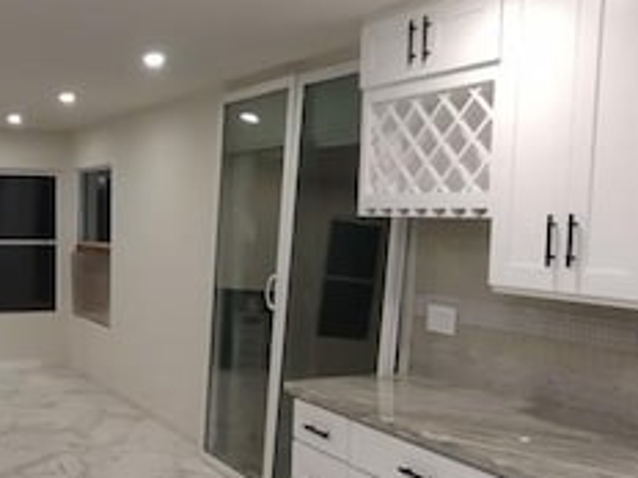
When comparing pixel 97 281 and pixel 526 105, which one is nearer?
pixel 526 105

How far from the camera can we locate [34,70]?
4.34 m

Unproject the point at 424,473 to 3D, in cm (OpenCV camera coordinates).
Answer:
(30, 71, 262)

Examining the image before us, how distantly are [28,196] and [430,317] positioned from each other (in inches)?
201

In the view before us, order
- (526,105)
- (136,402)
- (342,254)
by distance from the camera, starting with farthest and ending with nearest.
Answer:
(136,402), (342,254), (526,105)

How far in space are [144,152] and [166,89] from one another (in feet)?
3.41

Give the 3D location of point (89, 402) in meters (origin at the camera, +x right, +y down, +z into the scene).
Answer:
(-1.81, 1.29, 6.34)

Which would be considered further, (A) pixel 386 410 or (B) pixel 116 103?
(B) pixel 116 103

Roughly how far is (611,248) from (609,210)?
0.35ft

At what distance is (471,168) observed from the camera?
296cm

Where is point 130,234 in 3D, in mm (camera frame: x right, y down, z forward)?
(-1462, -35, 6312)

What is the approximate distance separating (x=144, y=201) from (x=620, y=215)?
413cm

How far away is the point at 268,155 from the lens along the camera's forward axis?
15.1 ft

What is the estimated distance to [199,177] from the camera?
526 centimetres

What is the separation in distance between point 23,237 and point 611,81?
612 cm

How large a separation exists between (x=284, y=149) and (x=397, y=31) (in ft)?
4.39

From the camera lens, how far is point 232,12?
10.6 ft

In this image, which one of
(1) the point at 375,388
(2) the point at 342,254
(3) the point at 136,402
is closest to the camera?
(1) the point at 375,388

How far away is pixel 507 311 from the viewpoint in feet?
10.6

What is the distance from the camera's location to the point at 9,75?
448cm

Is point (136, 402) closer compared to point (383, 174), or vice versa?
point (383, 174)

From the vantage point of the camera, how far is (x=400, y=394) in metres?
3.20

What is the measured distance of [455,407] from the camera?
9.87 ft
